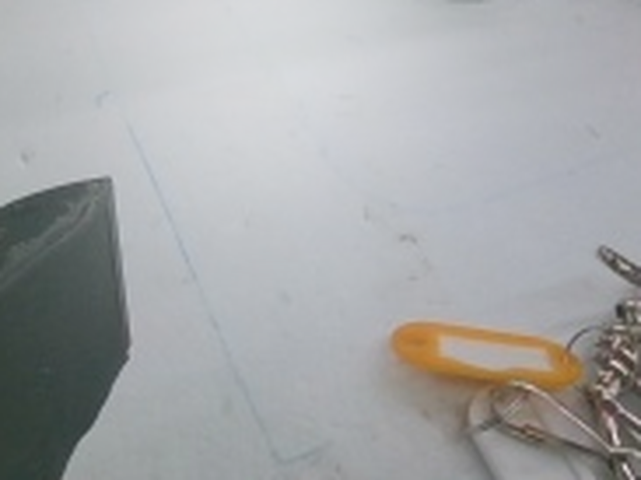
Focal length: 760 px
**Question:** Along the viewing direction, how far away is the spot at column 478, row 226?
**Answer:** Its depth is about 229 mm.

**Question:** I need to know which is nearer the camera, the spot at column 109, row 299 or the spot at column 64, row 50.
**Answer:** That's the spot at column 109, row 299.

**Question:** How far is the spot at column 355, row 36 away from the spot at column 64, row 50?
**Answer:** The distance is about 107 mm.

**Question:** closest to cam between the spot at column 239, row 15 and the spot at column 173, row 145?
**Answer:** Looks like the spot at column 173, row 145.

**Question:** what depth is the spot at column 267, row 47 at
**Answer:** The spot at column 267, row 47 sits about 284 mm away.

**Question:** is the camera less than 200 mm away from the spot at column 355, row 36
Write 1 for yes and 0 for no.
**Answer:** 0

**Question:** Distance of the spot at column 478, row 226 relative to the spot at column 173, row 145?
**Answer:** Roughly 101 mm.

